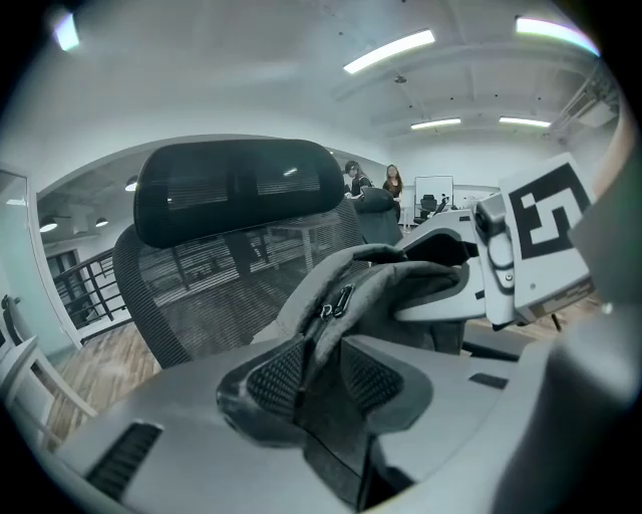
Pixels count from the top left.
Find the distance between the spot at (186, 257) and the camera. Answer: 18.4 centimetres
Please estimate how far the spot at (289, 283) lies from the spot at (287, 291). Answer: 1.6 centimetres
Along the viewing direction, how far away is the bag at (350, 292)? Answer: 11.9 centimetres
How far does the camera sit from the spot at (290, 252)? Answer: 28.4 centimetres
